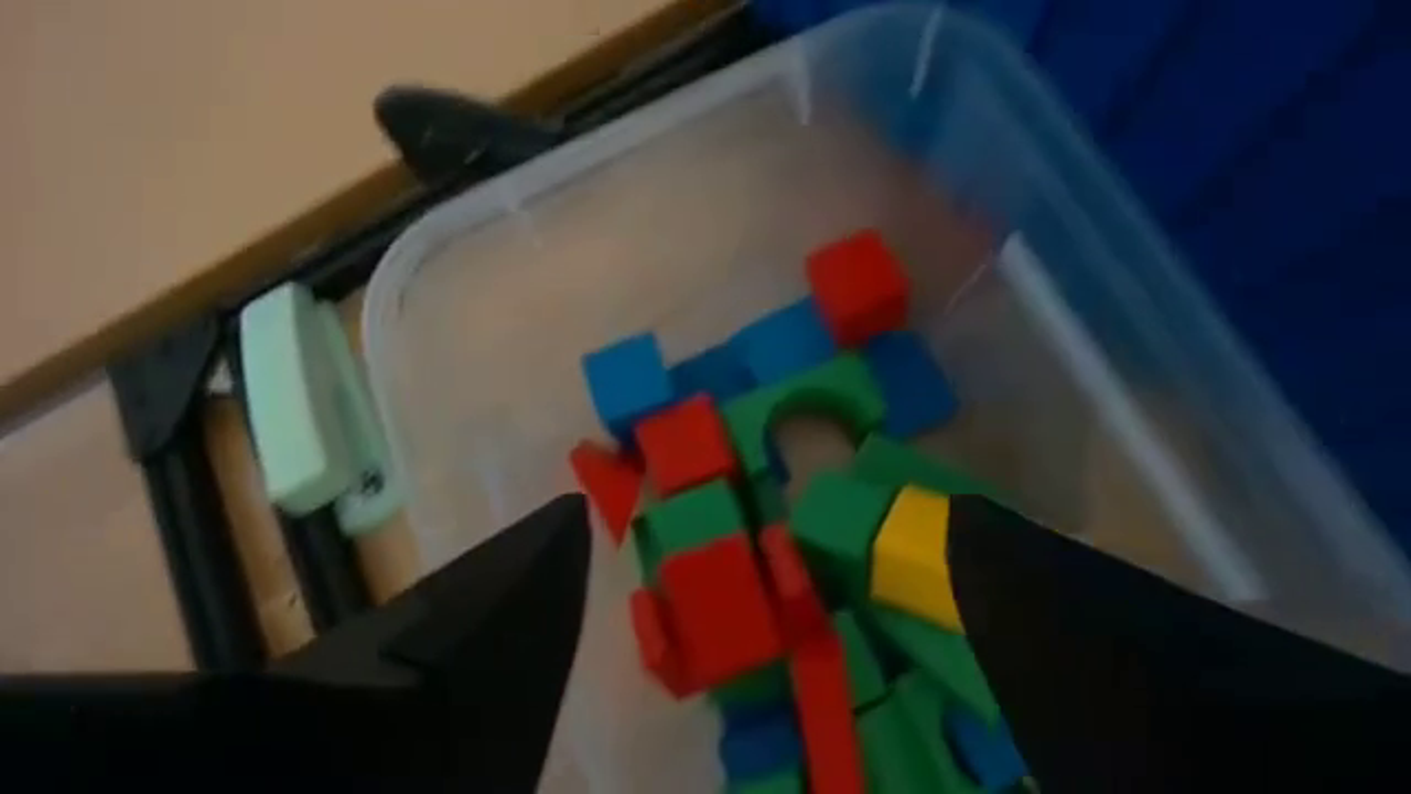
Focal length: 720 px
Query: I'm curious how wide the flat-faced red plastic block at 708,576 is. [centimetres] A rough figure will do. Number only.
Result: 3
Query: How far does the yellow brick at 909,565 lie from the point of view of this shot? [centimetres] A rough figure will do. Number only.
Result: 23
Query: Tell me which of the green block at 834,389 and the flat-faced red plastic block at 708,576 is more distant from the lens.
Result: green block
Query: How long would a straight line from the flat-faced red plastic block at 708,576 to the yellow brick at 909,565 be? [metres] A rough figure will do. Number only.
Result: 0.07
